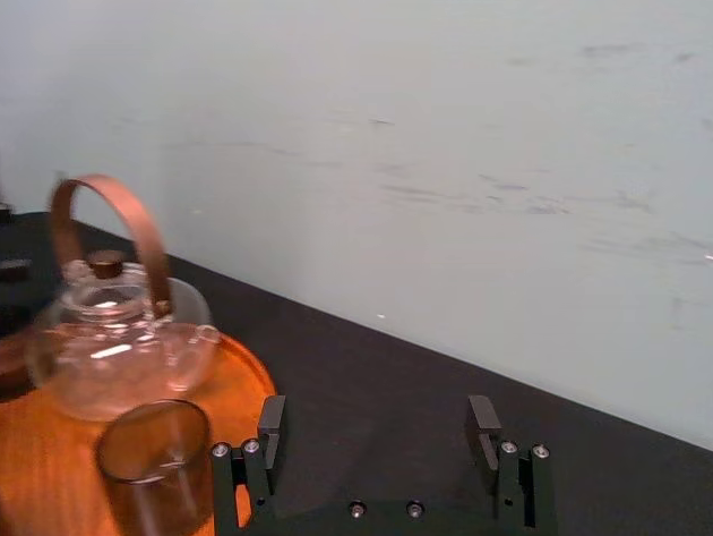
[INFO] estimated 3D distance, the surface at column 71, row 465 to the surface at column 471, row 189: 380 millimetres
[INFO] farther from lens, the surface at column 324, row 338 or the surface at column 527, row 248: the surface at column 324, row 338
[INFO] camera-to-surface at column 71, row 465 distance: 323 millimetres
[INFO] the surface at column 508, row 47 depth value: 337 millimetres
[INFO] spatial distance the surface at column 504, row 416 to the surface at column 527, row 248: 147 millimetres
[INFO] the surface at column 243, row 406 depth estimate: 384 millimetres
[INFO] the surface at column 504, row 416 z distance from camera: 383 millimetres
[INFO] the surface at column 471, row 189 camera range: 388 millimetres
